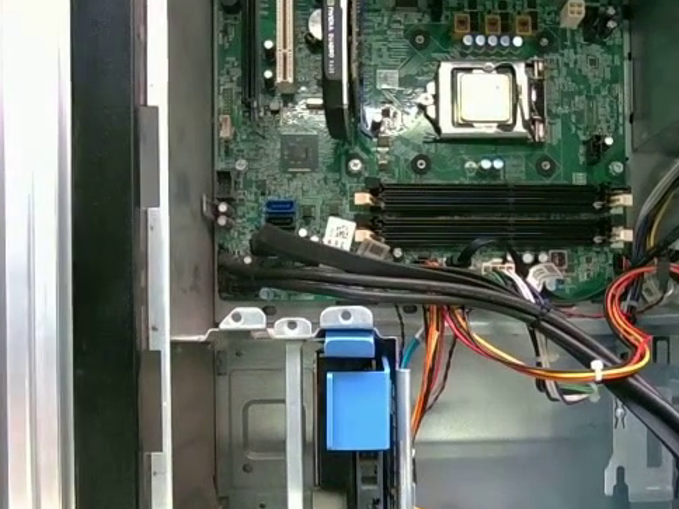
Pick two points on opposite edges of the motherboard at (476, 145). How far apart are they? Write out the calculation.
Physical size ~ 24.3 cm
Edges: (216, 145), (624, 145)
Size in the image = 624 - 216 = 408 px
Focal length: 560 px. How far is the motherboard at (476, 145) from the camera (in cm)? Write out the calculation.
Distance from the camera = focal length * physical size / size in the image = 560 * 24.3 / 408 = 33.4 cm
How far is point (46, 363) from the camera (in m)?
0.332
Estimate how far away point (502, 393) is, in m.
0.347
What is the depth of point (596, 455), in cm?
35.0
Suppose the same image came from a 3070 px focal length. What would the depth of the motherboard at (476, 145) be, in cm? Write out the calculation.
Distance from the camera = focal length * physical size / size in the image = 3070 * 24.3 / 408 = 182.8 cm
